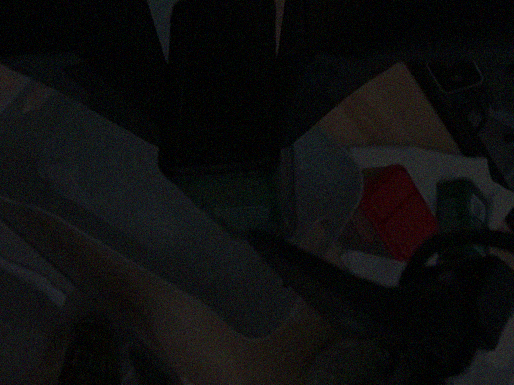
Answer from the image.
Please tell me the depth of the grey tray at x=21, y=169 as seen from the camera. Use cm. 21.4 centimeters
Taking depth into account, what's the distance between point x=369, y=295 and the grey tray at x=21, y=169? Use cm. 21.2 centimeters
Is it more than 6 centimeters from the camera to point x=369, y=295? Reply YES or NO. YES
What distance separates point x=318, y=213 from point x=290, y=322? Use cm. 12.0 centimeters
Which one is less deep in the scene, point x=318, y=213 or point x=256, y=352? point x=318, y=213
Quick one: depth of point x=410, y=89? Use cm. 36.0 centimeters
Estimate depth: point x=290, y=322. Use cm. 32.1 centimeters
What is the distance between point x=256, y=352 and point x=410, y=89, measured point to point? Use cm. 30.1 centimeters
